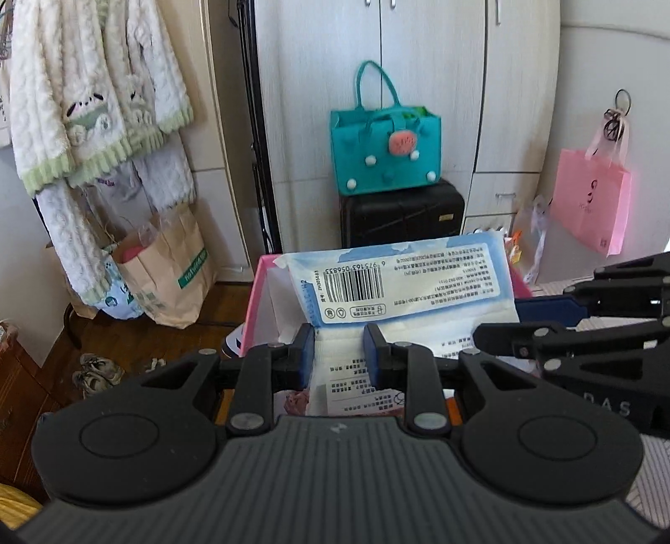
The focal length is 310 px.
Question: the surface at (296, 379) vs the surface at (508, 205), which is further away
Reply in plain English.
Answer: I think the surface at (508, 205).

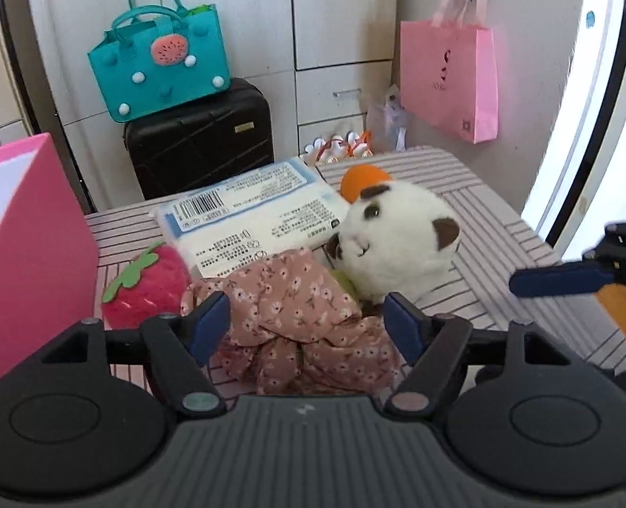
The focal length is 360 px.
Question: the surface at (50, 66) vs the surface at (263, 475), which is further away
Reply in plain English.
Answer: I think the surface at (50, 66).

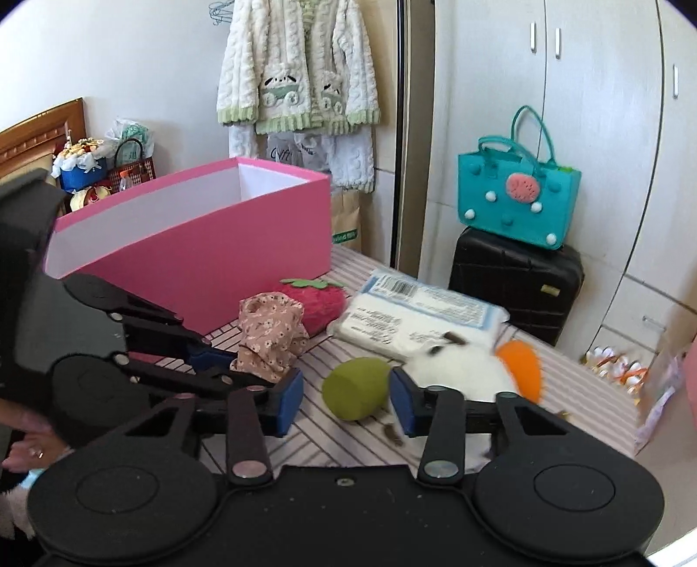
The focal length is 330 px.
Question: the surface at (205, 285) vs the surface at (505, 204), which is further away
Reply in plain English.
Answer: I think the surface at (505, 204).

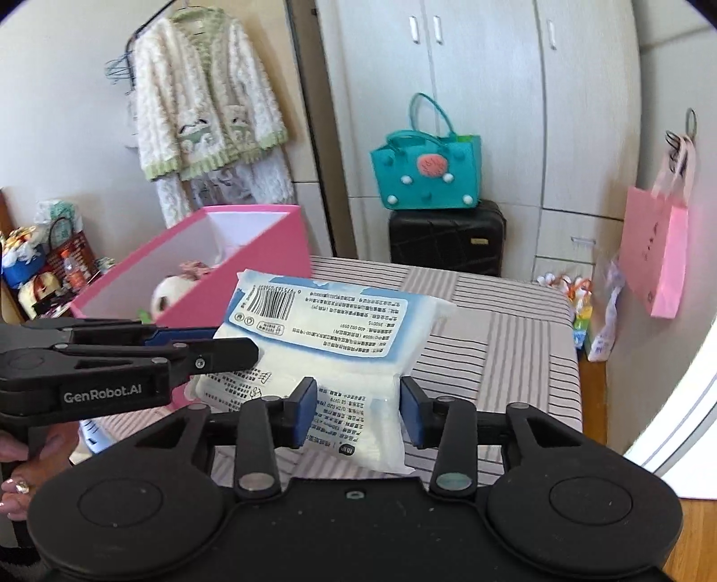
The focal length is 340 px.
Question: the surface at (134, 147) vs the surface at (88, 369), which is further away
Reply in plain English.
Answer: I think the surface at (134, 147).

